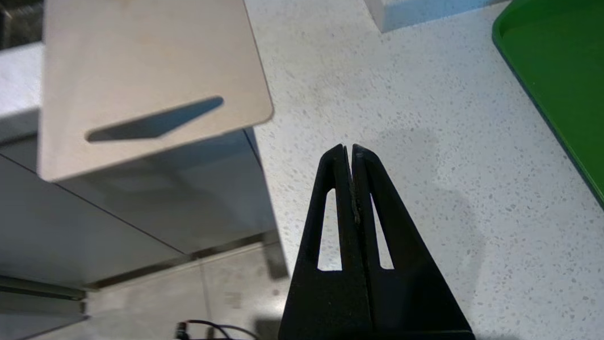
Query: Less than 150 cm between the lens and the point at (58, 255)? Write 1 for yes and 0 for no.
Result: 1
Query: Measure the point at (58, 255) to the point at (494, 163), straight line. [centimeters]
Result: They're about 88.5 cm apart.
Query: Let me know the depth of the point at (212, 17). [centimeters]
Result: The camera is 46.8 cm from the point at (212, 17).
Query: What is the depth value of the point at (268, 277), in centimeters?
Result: 114.3 cm from the camera.
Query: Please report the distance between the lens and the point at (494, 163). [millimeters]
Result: I'd say 354 mm.
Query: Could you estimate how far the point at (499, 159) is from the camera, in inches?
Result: It's roughly 14.0 in from the lens.
